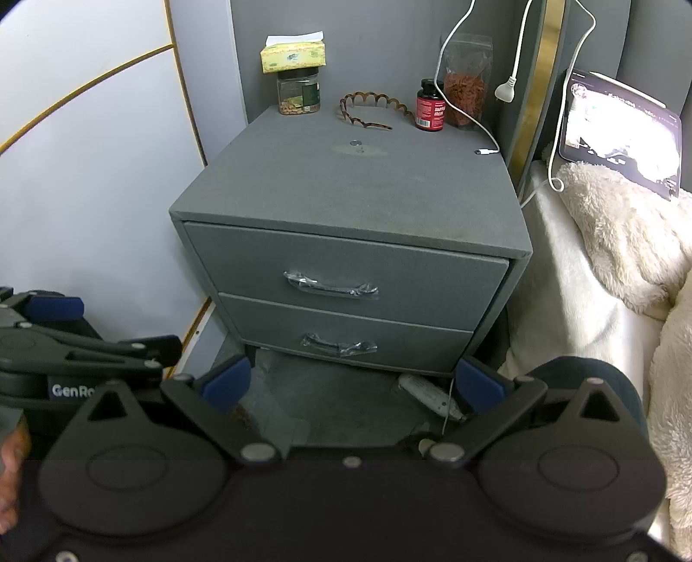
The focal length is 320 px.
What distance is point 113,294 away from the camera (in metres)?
0.42

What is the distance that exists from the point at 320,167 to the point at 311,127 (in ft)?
0.48

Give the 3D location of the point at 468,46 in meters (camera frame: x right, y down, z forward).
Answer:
(0.192, -0.403, 0.409)

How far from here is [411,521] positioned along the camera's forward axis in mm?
39

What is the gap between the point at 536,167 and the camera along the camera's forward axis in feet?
1.54

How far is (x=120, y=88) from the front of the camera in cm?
31.5

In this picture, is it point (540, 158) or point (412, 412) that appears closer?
point (540, 158)

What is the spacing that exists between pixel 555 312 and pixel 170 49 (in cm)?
70.2

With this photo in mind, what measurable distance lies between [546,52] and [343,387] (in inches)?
28.48

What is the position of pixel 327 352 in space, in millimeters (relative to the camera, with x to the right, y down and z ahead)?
(-49, 121, 585)

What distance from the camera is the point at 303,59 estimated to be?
45.8cm

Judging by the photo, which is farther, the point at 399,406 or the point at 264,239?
the point at 399,406

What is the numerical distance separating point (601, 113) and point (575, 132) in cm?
6.7

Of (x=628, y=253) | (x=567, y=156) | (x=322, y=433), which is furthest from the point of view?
(x=322, y=433)

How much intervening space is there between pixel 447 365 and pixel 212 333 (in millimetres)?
521

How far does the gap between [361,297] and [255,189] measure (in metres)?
0.20

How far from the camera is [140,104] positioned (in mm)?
367

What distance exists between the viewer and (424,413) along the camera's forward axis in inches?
25.50

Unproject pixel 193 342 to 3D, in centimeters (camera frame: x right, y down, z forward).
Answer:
(-34.9, 12.1, 64.0)

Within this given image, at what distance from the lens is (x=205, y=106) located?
605mm

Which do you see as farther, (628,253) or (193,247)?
(193,247)

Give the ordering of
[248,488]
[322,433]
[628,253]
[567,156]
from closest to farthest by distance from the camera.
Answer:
[248,488] → [628,253] → [567,156] → [322,433]

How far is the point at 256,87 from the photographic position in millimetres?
581
